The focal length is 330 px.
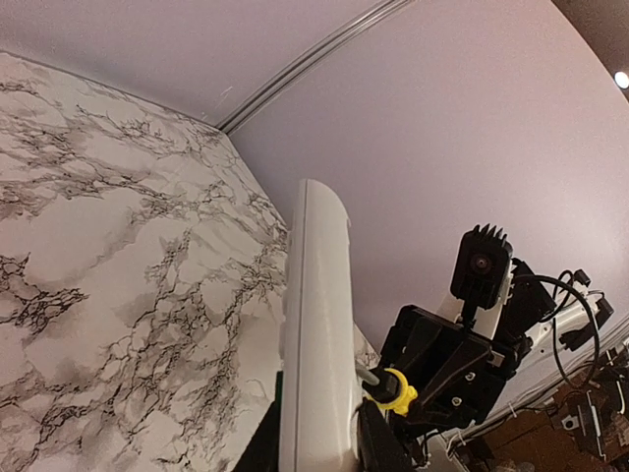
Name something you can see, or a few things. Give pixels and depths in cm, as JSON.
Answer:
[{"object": "remote", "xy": [316, 325], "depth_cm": 8.3}]

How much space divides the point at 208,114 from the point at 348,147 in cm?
33.7

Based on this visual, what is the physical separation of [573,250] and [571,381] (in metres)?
0.343

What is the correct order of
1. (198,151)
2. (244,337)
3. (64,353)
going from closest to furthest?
(64,353) → (244,337) → (198,151)

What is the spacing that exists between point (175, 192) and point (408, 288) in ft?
1.781

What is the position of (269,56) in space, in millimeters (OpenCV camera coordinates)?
(-114, -416, 659)

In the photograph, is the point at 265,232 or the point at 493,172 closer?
the point at 265,232

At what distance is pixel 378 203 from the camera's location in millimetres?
745

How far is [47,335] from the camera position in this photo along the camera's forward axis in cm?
16.4

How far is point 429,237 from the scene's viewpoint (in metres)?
0.724

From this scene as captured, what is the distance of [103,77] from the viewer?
1.339ft

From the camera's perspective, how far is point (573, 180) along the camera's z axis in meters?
0.630

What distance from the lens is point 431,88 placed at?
69.5cm

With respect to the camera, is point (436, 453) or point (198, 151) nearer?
point (198, 151)

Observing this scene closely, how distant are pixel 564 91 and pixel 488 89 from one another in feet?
0.699

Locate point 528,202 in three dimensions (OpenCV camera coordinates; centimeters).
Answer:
(48.1, -9.4, 66.4)

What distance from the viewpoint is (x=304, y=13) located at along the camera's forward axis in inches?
23.07

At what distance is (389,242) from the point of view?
0.746 m
